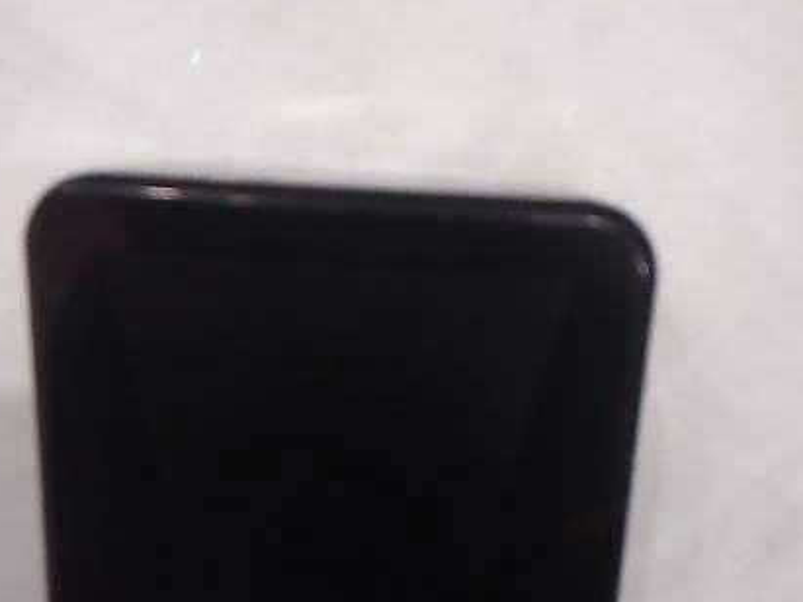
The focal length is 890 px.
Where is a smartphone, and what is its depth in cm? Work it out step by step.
Pixel: (338, 413)
Edges: (45, 531), (622, 531)
Span in pixels = 622 - 45 = 577 px
Physical span ~ 5.2 cm
Distance from the camera = focal length * physical span / span in pixels = 890 * 5.2 / 577 = 8.0 cm
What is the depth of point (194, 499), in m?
0.080
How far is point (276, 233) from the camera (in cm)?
7.6
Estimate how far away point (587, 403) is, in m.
0.078
